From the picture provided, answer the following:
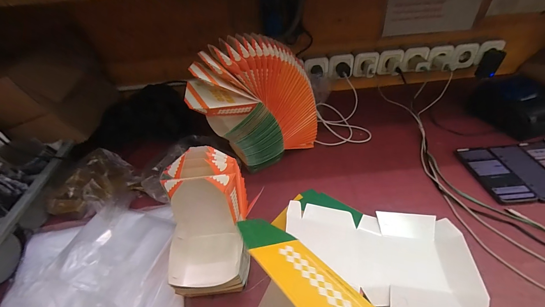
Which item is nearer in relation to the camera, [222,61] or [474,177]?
[222,61]

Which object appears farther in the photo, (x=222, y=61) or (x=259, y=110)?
(x=259, y=110)

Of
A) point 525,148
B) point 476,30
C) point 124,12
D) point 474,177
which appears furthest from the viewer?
point 476,30

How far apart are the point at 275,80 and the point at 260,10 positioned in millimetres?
364

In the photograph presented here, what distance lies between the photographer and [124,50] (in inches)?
32.47

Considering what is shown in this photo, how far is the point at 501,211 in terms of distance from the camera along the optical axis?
1.696 feet

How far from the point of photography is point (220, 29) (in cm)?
78.6

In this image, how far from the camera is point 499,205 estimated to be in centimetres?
53.1

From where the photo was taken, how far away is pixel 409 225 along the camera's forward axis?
0.480m

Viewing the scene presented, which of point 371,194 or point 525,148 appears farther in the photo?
point 525,148

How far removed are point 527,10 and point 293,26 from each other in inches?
31.40

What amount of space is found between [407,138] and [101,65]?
3.131ft

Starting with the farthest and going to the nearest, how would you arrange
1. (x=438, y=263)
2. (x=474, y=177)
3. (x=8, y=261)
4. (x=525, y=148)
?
(x=525, y=148)
(x=474, y=177)
(x=8, y=261)
(x=438, y=263)

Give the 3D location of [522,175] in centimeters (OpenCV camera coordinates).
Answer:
(57.4, 5.0, 57.6)

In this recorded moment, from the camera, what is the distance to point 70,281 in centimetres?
45.7

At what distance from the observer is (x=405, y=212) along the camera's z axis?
0.495m

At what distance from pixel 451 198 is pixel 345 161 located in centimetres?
24.4

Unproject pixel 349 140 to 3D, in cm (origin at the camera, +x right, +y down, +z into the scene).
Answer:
(22.4, -3.6, 72.9)

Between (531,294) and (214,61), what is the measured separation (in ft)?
2.138

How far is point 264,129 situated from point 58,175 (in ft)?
1.728

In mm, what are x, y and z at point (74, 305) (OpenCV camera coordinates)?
(-342, 262, 434)

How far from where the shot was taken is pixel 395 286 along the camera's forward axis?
410mm

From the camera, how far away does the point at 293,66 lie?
0.524 meters
